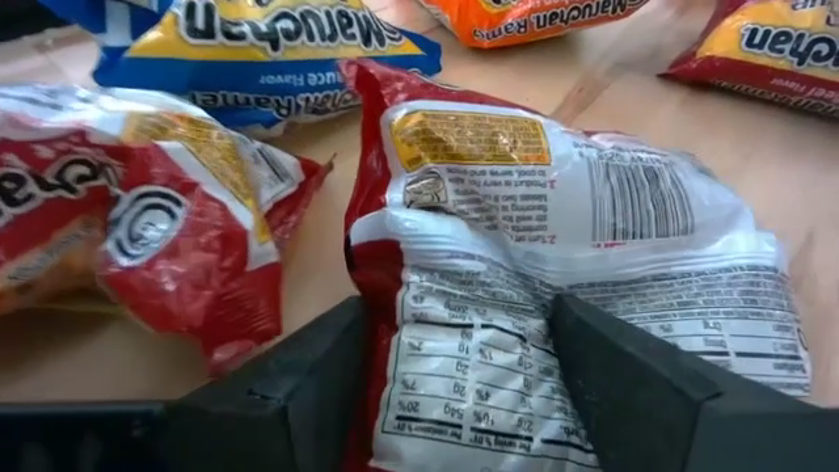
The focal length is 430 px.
1. Is 0.022 metres forward too far, in the sense that the gripper's fingertips would go past the blue-yellow noodle packet at (243,54)?
No
2. Determine whether the red-silver Maruchan packet at (514,210) lies to the right or left of the gripper in image coordinates.
Right
3. Going sideways, which direction moves the gripper toward the blue-yellow noodle packet at (243,54): right or left?
Left
4. Considering only the vertical axis of the image, is the red-silver Maruchan packet at (514,210) down or up from the blue-yellow noodle packet at (243,54)?
Down
